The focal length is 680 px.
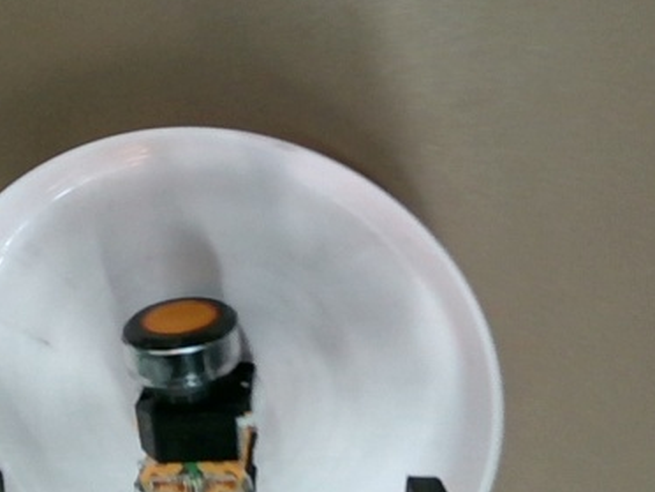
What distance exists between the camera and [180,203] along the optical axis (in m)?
0.204

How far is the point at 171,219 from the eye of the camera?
206mm

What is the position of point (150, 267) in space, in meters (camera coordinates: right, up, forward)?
(-0.056, -0.007, 0.210)

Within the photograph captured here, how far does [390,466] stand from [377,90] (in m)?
0.122

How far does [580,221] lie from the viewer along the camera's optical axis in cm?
21.7

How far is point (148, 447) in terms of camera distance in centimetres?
19.6

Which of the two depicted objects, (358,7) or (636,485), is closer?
(358,7)

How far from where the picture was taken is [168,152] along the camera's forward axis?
0.645 ft

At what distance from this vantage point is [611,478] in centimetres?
24.0

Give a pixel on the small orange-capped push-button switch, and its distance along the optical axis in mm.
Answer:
(187,413), 191 mm

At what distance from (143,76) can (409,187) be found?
0.288 feet

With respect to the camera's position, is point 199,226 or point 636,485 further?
point 636,485

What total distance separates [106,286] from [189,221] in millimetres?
35

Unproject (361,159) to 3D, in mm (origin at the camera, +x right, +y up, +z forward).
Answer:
(10, 26, 210)

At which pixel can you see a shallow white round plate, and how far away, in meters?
(23, 277), 0.208 meters

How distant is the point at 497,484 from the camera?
240mm

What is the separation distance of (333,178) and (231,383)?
68 mm

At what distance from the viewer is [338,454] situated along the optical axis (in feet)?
0.752

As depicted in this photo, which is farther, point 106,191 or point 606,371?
point 606,371
